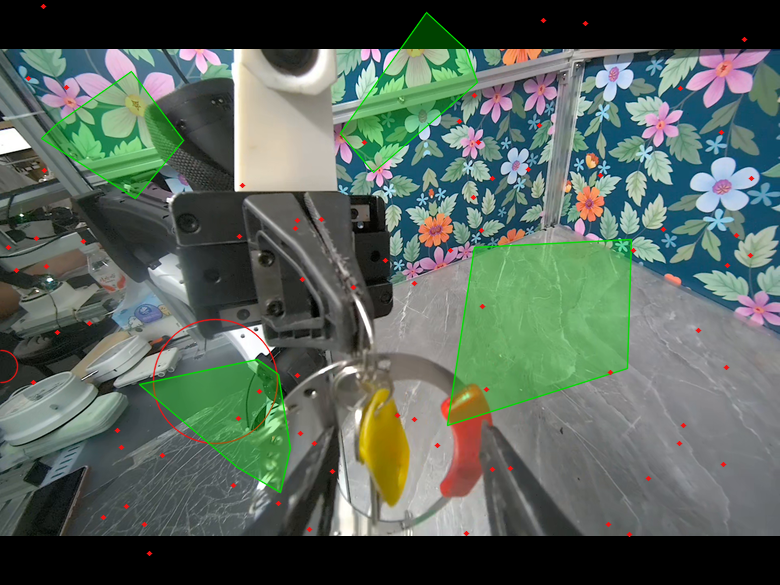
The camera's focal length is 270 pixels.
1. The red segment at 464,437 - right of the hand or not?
Yes
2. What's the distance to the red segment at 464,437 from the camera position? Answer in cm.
9.9 cm
